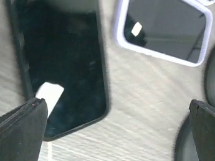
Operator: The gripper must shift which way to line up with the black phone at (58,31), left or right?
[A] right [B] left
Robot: B
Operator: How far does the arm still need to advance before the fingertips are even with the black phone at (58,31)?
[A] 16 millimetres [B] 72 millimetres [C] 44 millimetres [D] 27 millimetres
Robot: B
